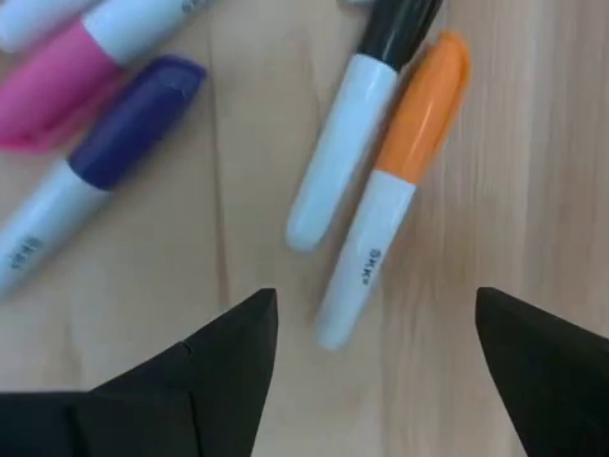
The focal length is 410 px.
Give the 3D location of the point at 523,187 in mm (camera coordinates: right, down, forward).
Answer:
(64, -12, 116)

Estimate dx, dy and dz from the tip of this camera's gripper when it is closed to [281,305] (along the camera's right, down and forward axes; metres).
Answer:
(-0.026, 0.003, 0.013)

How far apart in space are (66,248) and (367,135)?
8.6 cm

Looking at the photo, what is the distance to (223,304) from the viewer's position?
0.12 metres

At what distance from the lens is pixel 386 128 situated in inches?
4.40

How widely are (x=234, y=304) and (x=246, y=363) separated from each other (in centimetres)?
4.0

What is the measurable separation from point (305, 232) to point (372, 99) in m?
0.04

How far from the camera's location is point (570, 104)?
0.11 m

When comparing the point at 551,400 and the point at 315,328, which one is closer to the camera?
the point at 551,400

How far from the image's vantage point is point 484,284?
0.12 metres

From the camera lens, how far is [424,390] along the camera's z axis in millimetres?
127

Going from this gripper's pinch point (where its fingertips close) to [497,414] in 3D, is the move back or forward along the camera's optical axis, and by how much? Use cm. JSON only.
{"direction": "forward", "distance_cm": 2.2}

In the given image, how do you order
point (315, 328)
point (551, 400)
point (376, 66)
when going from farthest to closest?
point (315, 328) > point (376, 66) > point (551, 400)

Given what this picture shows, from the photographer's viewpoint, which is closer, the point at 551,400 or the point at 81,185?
the point at 551,400

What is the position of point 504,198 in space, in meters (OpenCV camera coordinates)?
(0.059, -0.009, 0.117)

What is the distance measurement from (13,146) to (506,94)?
12.7 cm

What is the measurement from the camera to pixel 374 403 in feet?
0.42

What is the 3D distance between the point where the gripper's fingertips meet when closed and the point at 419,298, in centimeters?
2.1

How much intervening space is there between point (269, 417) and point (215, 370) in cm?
6.9

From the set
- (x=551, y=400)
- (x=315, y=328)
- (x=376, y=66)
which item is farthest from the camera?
(x=315, y=328)

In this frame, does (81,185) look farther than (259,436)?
No

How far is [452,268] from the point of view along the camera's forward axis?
0.394ft

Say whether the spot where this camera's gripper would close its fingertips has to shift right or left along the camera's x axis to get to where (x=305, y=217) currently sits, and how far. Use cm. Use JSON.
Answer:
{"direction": "left", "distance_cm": 1.9}

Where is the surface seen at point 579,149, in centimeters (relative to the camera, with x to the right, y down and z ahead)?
(8.1, -2.3, 11.4)

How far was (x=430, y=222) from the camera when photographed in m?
0.12

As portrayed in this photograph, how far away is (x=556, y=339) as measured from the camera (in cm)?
7.0

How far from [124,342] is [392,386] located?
8.1 cm
